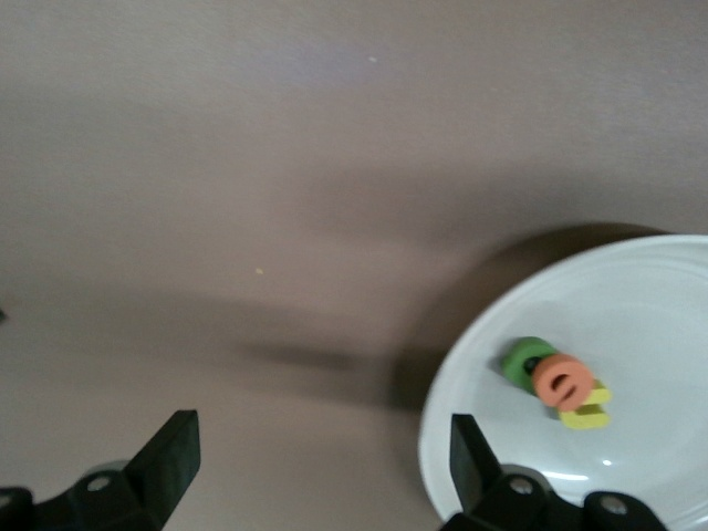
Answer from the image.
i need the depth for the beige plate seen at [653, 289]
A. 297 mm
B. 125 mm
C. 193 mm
C. 193 mm
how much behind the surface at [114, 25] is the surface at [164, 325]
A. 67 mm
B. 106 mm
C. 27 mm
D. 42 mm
D. 42 mm
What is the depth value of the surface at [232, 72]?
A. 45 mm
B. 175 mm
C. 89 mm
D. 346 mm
B. 175 mm
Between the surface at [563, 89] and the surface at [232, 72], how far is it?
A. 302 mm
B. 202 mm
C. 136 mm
C. 136 mm
